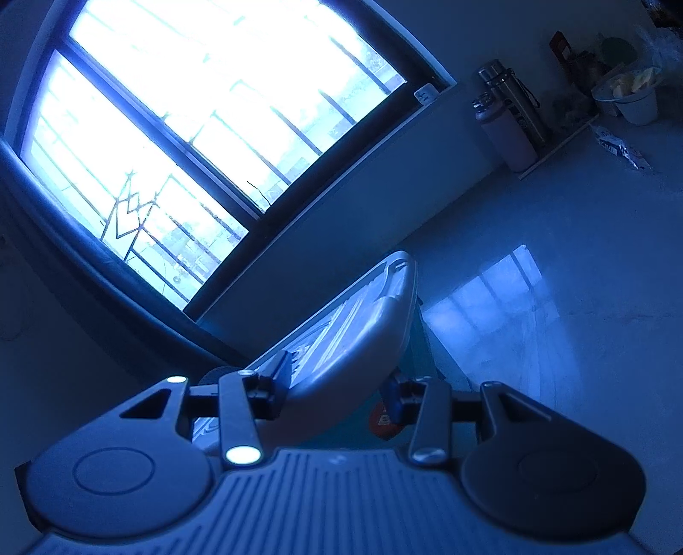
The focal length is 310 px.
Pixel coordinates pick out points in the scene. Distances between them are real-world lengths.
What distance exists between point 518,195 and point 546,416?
61.4 centimetres

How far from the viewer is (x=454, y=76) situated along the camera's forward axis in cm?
58.9

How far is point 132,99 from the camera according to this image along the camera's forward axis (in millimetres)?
776

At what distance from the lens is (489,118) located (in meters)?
0.538

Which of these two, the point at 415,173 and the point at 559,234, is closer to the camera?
the point at 559,234

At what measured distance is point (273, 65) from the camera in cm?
80.0

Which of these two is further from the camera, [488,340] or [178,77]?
[178,77]

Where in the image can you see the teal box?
[416,354]

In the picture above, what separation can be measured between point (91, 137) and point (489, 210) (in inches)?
56.07

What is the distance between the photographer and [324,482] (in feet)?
0.160

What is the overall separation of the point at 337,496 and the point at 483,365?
0.374 metres

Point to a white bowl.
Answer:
[636,98]

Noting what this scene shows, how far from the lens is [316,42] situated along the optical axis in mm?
746

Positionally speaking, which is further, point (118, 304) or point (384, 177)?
point (118, 304)

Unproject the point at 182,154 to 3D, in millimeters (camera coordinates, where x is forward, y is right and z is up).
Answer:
(912, -527, 460)

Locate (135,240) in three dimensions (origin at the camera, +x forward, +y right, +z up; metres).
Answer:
(1.159, -0.880, 0.215)

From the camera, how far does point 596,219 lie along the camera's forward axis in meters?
0.336

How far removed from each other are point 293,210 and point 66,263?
878 millimetres

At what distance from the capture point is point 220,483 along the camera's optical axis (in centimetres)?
4.6
